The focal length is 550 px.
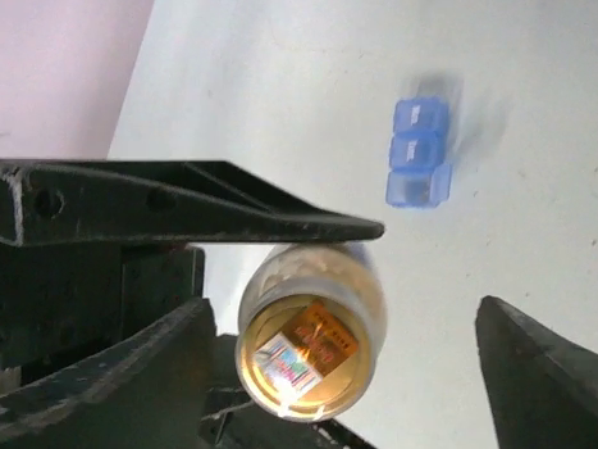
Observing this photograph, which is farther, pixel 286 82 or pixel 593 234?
pixel 286 82

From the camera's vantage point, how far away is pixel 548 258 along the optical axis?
37.0cm

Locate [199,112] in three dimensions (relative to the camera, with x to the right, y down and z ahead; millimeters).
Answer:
(-113, -128, 650)

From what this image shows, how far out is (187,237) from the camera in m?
0.180

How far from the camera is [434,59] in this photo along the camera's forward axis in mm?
454

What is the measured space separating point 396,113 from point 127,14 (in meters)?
0.496

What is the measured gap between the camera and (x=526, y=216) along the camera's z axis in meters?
0.385

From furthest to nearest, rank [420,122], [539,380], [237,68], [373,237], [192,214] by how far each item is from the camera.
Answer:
[237,68] → [420,122] → [373,237] → [192,214] → [539,380]

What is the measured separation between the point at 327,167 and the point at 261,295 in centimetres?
36.2

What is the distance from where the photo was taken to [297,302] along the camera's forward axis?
0.151 m

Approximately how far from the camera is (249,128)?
23.29 inches

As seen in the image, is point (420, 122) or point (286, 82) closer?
point (420, 122)

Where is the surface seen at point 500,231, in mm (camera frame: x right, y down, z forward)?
(149, 5, 396)

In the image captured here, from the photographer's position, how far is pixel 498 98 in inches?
16.24

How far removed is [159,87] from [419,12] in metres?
0.363

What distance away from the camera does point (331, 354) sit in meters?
0.151

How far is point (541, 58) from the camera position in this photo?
15.54 inches

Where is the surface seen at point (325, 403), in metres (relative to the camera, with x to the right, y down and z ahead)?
(0.008, 0.050, 0.152)

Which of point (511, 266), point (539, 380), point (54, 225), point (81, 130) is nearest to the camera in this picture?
point (539, 380)

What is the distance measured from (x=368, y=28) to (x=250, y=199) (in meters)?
0.354

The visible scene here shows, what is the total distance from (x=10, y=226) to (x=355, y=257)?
0.339ft

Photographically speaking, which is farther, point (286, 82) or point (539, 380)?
point (286, 82)

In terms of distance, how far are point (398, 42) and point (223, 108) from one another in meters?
0.223
